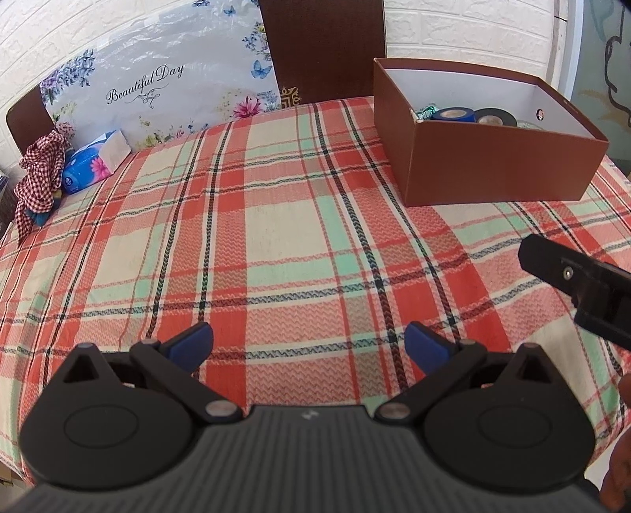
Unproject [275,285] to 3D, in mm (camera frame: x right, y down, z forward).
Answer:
(-28, 25, 255)

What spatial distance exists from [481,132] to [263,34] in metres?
0.394

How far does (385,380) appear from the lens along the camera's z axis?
19.0 centimetres

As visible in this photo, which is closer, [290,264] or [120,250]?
[290,264]

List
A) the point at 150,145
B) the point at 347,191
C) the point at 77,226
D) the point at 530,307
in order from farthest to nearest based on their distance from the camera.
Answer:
the point at 150,145
the point at 77,226
the point at 347,191
the point at 530,307

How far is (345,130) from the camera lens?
1.333 ft

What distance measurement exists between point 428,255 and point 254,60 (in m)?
0.431

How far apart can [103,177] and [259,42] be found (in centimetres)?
37.4

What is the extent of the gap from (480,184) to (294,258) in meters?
0.211

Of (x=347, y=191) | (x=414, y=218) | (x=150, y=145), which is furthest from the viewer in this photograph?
(x=150, y=145)

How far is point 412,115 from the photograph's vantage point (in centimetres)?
22.3

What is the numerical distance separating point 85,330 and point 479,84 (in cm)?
60.3

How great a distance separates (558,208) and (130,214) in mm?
574

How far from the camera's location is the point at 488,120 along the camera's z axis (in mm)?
307

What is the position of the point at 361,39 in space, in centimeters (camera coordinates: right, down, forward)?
(9.6, -38.4, 41.3)

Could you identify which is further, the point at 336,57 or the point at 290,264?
the point at 336,57

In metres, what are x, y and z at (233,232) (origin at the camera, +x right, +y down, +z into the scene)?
(-0.078, -0.025, 0.303)

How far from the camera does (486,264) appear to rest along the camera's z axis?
0.237 m

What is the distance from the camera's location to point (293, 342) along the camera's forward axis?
218mm

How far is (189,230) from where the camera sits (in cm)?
31.6

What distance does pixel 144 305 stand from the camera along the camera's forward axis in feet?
0.838

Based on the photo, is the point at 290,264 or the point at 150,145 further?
the point at 150,145

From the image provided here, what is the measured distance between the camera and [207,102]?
18.52 inches
